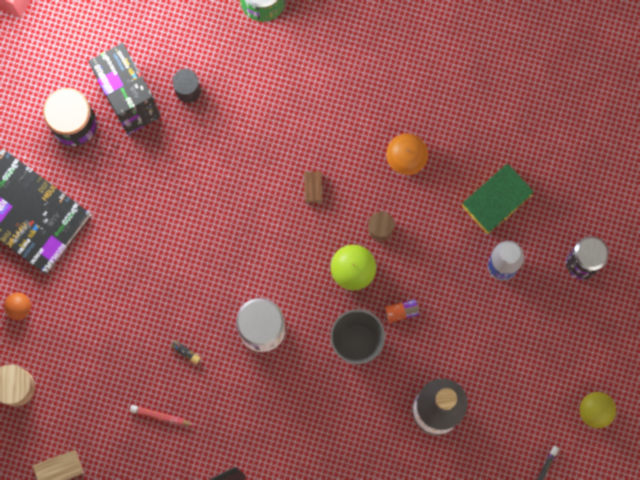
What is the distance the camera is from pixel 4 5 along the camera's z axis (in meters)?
3.531

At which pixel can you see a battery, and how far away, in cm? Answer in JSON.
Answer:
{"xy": [185, 352], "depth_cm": 349.4}

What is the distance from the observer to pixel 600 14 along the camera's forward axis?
3.581 metres

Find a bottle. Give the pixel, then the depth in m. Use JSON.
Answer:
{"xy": [505, 260], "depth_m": 3.372}

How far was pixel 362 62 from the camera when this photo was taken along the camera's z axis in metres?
3.571

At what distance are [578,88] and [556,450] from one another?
0.585m

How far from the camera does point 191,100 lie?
354.8 centimetres

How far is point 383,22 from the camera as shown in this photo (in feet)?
11.746

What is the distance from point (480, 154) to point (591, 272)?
0.914 ft

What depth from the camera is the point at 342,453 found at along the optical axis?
3485mm

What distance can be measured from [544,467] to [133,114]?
2.789 ft

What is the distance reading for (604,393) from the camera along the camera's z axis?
136.33 inches

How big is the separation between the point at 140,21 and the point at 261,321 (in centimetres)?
55.0

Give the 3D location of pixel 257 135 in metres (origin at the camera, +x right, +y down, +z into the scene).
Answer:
(-0.101, -0.168, 3.555)

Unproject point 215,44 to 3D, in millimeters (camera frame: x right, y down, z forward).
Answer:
(-169, -317, 3576)

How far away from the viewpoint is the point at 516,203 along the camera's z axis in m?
3.513
